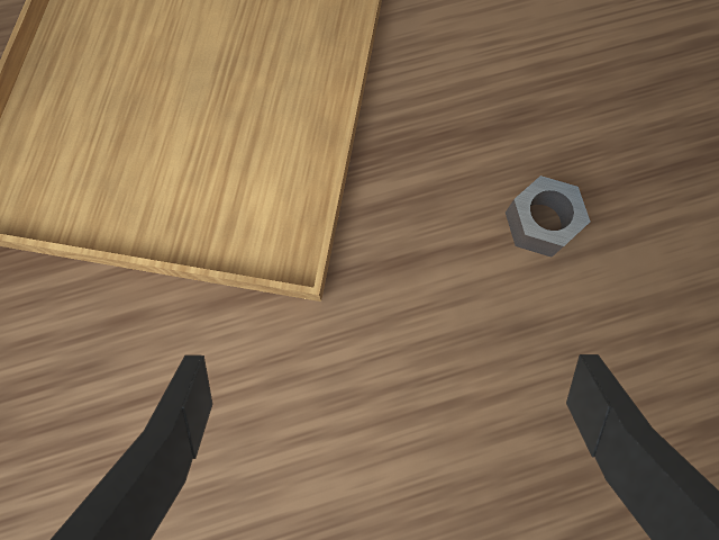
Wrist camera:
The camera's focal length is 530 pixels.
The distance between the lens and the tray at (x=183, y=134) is 33.9 cm.
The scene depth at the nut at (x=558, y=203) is 31.7 cm.
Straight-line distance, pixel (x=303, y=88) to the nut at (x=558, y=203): 17.7 cm.
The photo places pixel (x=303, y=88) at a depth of 34.8 cm.
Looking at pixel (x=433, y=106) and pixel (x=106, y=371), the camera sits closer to pixel (x=106, y=371).
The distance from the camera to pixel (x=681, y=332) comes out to 30.5 cm.
